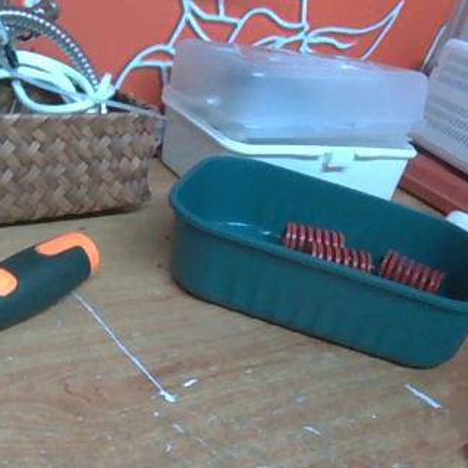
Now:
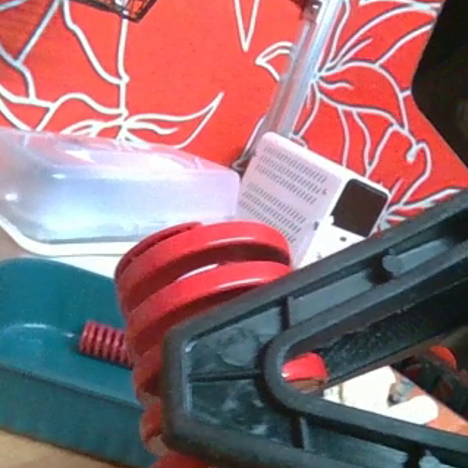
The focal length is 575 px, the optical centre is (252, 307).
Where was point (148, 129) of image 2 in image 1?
[328, 43]
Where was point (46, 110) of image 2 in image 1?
[233, 26]
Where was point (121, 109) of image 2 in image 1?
[302, 23]
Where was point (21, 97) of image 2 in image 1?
[212, 14]
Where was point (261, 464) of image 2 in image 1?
moved
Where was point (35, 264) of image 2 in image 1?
[239, 160]
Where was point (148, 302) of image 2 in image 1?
moved
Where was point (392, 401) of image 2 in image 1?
out of view
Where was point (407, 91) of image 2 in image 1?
out of view
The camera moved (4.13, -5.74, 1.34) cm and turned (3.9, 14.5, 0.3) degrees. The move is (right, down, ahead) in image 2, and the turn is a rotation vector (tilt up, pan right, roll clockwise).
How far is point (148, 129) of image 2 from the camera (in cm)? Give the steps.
Same point in image 1: (328, 43)
Lens distortion: small
With the camera's turn undone = (328, 43) rotated by (-3.9, -14.5, -0.3) degrees = (180, 89)
Shift in y = 89 - 129 = -40 px
Pixels from centre = 89 - 307 = -218 px
Depth = (focal length · move down - pixels from centre · move ahead) / shift = (575 · (-5.74) - (-218) · 1.34) / (-40) = (-3300.5 - (-292.12)) / (-40) = -3008.38 / (-40) = 75.2 cm
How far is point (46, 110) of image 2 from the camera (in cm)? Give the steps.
Same point in image 1: (233, 26)
Lens distortion: small
With the camera's turn undone = (233, 26) rotated by (-3.9, -14.5, -0.3) degrees = (84, 63)
Shift in y = 63 - 110 = -47 px
Pixels from centre = 63 - 307 = -244 px
Depth = (focal length · move down - pixels from centre · move ahead) / shift = (575 · (-5.74) - (-244) · 1.34) / (-47) = (-3300.5 - (-326.96)) / (-47) = -2973.54 / (-47) = 63.3 cm
